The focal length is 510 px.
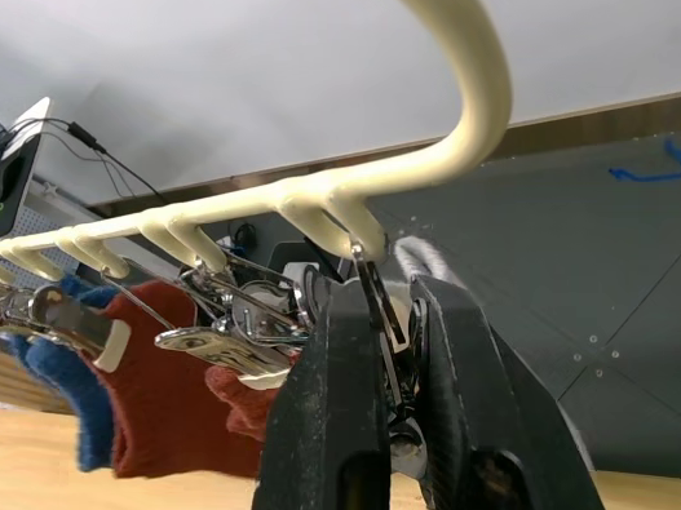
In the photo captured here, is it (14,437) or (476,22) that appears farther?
(14,437)

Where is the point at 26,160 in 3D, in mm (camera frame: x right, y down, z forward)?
(-628, -189, 998)

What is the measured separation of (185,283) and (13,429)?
0.561m

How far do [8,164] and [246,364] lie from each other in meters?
1.123

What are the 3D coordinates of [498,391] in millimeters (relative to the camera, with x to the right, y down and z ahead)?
(21, 18, 66)

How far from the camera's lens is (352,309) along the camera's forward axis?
0.264 ft

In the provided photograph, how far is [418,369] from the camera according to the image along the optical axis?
8.6 centimetres

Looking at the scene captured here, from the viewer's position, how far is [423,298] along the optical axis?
0.085 metres

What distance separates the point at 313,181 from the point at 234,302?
0.153 feet

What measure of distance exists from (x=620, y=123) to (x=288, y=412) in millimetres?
1124

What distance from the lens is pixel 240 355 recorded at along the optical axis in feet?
0.421

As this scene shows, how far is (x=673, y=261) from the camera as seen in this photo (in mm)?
877

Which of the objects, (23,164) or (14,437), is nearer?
(14,437)

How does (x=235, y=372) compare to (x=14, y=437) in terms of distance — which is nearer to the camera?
(x=235, y=372)

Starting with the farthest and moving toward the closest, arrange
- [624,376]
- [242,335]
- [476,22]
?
1. [624,376]
2. [242,335]
3. [476,22]

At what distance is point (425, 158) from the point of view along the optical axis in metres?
0.075

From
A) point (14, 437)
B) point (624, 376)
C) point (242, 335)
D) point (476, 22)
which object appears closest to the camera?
point (476, 22)

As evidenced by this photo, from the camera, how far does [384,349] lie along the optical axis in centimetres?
8.7

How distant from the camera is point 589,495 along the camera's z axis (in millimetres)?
59

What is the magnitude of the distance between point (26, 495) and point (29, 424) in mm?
79

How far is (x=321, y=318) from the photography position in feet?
0.262

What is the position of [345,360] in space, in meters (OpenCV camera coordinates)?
(0.001, 0.015, 0.070)

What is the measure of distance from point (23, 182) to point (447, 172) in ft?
3.588
